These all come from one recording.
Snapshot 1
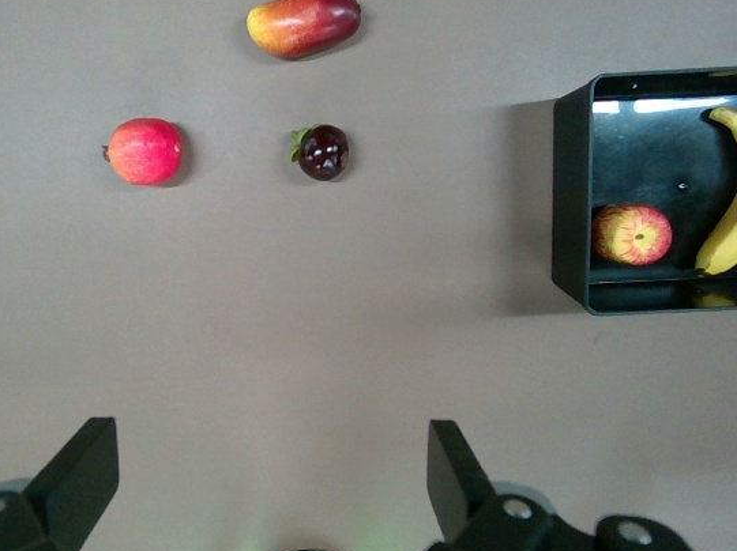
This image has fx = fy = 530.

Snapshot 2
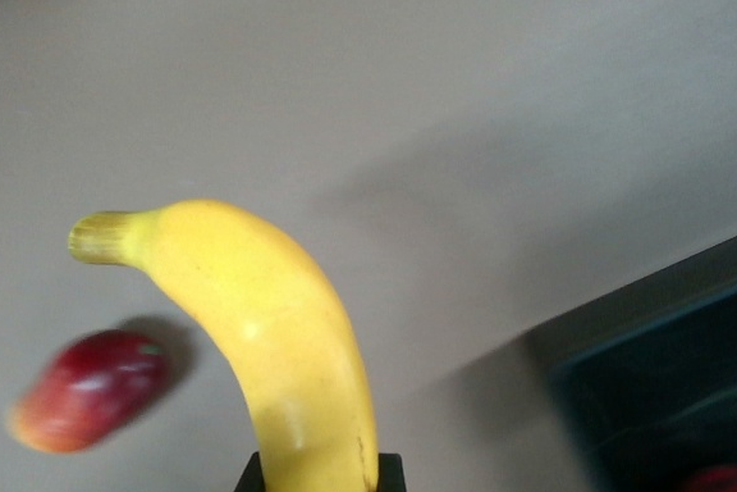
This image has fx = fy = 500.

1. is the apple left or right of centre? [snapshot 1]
right
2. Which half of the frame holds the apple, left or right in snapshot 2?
left
